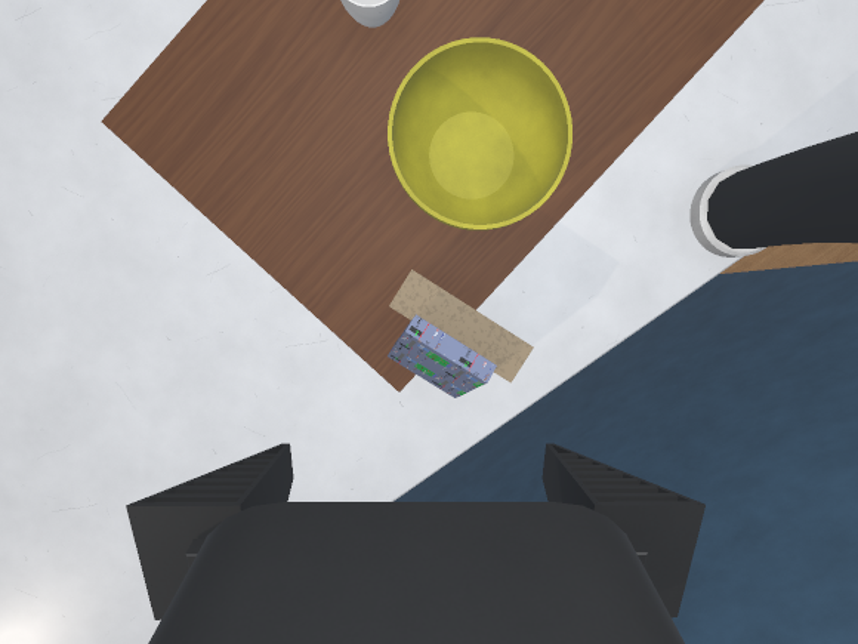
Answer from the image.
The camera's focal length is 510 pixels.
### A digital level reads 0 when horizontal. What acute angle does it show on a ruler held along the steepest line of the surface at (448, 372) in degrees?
68 degrees

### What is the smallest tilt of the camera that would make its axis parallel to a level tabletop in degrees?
87 degrees

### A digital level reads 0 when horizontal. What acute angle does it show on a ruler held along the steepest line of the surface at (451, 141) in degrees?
0 degrees

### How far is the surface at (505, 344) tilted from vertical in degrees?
90 degrees

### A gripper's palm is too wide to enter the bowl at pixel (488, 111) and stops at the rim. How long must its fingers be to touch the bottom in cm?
6.4 centimeters

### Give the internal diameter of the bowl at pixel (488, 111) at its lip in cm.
15.6 centimeters

